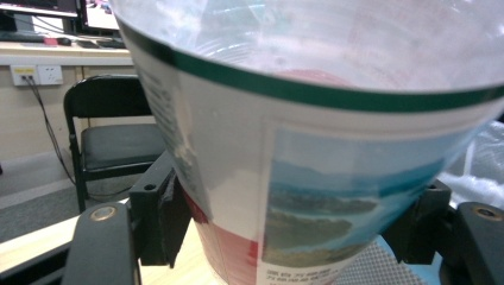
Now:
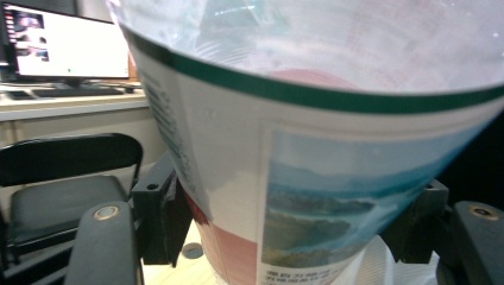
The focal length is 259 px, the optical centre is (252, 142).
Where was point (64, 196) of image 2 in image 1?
[124, 137]
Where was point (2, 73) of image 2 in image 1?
[73, 23]
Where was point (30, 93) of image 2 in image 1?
[95, 43]
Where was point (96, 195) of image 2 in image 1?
[151, 139]
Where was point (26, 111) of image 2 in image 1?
[93, 58]
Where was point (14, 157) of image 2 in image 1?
[89, 91]
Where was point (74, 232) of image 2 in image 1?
[132, 167]
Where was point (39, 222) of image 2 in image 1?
[105, 155]
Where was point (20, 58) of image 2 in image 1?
[89, 10]
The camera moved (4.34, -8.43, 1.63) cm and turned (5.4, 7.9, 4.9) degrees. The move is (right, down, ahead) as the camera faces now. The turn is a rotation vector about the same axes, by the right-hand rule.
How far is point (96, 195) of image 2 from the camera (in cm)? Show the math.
Match in image 1: (151, 139)
Lens distortion: small
Corrected for the turn = (151, 139) rotated by (-5.4, -7.9, -4.9) degrees = (108, 175)
Shift in y = 175 - 195 = -20 px
Pixels from centre = 175 - 142 = 33 px
Depth = (focal length * move down - pixels from centre * move ahead) / shift = (259 * (-8.43) - 33 * 1.63) / (-20) = (-2183.37 - 53.79) / (-20) = -2237.16 / (-20) = 111.9 cm
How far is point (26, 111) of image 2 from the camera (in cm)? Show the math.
Match in image 1: (93, 58)
Lens distortion: small
Corrected for the turn = (93, 58) rotated by (-5.4, -7.9, -4.9) degrees = (37, 93)
Shift in y = 93 - 111 = -18 px
Pixels from centre = 93 - 142 = -49 px
Depth = (focal length * move down - pixels from centre * move ahead) / shift = (259 * (-8.43) - (-49) * 1.63) / (-18) = (-2183.37 - (-79.87)) / (-18) = -2103.5 / (-18) = 116.9 cm
